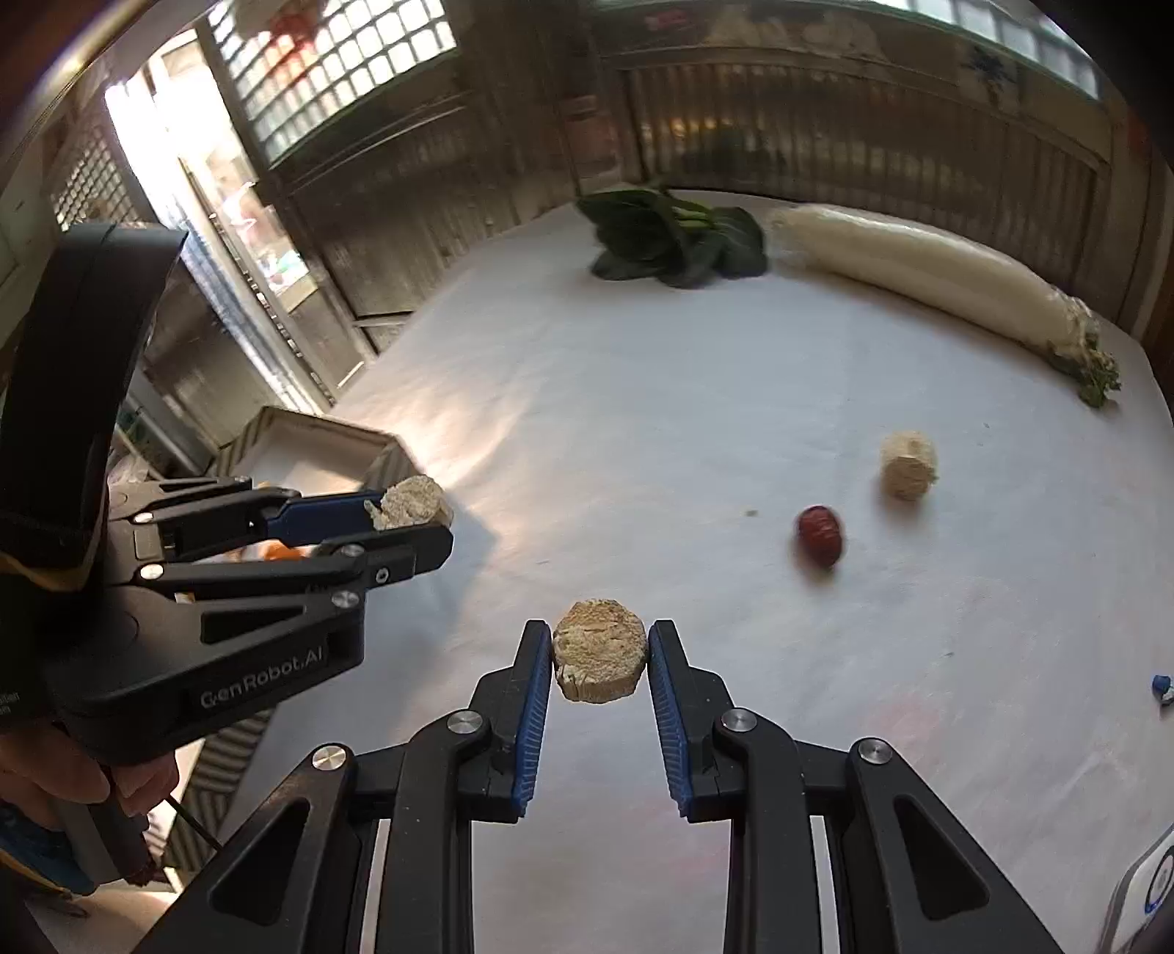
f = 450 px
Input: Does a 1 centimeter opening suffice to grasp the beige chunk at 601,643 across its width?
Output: no
